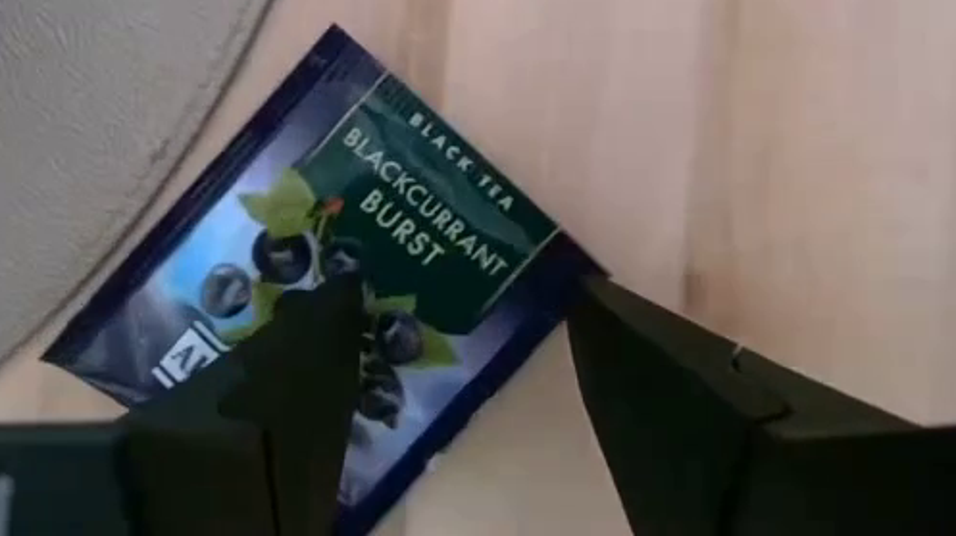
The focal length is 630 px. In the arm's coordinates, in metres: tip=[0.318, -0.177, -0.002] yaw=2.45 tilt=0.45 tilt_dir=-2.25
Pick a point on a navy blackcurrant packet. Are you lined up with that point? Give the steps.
Navy blackcurrant packet: pixel (402, 239)
Where the gripper would land: (468, 303)
Gap right in the image: about -0.012 m
Gap up in the image: about 0.011 m
Image right, in the arm's axes = (cos(yaw), sin(yaw)) = (cos(2.45), sin(2.45)) = (-0.770, 0.638)
Image up, in the arm's axes = (-sin(yaw), cos(yaw)) = (-0.638, -0.770)
Move = gap right * image right + gap up * image up = -0.012 * (-0.770, 0.638) + 0.011 * (-0.638, -0.770) = (0.002, -0.016) m
Target = tip + move = (0.318, -0.177) + (0.002, -0.016) = (0.320, -0.193) m
Length of the move = sqrt(0.002^2 + (-0.016)^2) = 0.016 m
Lined up (within 0.02 m)? 0.016 < 0.02, so yes
